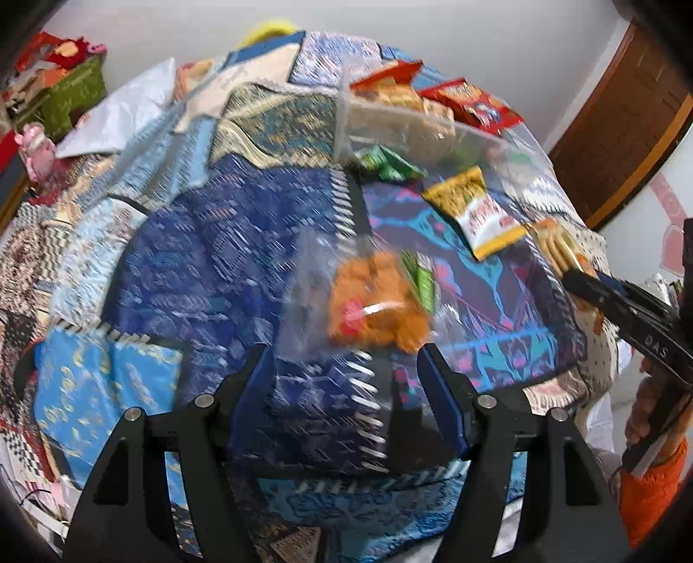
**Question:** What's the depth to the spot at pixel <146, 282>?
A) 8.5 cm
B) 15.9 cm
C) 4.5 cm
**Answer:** B

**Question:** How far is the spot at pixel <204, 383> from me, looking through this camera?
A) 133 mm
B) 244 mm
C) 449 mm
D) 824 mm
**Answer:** A

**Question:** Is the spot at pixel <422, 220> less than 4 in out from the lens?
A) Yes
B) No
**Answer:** B

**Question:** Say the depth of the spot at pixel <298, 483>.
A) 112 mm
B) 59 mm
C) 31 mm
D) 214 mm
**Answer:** A

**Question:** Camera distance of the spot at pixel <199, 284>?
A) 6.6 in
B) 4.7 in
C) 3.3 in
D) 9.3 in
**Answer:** A

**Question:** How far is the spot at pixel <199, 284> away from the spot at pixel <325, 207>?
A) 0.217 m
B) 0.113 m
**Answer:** B

